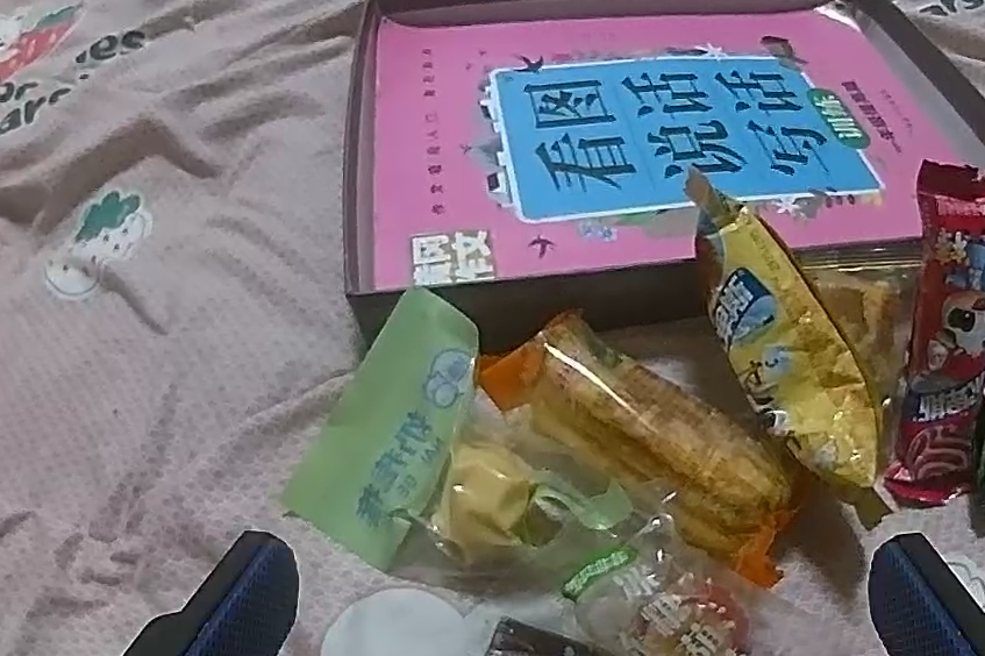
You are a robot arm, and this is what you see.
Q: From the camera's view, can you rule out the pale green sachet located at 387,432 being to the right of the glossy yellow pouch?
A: yes
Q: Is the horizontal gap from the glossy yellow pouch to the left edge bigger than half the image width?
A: yes
